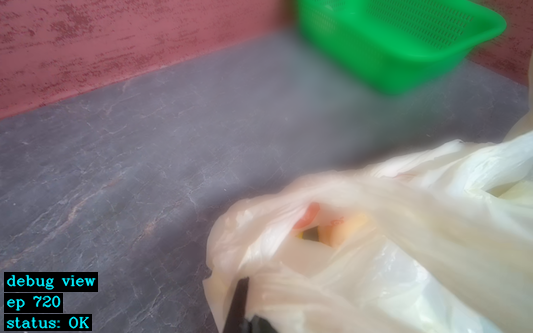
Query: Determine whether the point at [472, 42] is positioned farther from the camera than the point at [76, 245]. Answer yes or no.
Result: yes
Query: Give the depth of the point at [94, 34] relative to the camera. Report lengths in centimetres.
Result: 42.8
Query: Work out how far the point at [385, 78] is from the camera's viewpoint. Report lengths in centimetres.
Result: 43.9
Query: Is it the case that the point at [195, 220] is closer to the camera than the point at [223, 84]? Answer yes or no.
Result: yes
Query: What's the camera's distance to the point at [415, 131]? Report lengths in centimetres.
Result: 41.3
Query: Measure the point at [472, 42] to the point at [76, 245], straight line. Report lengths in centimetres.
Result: 64.4
